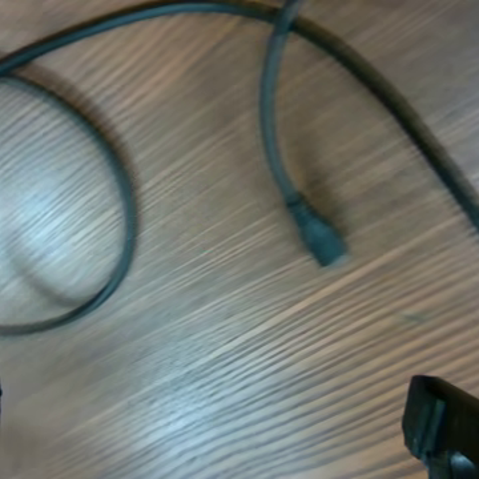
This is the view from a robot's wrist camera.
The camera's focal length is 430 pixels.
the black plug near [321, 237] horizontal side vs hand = Right.
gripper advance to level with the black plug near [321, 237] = 113 mm.
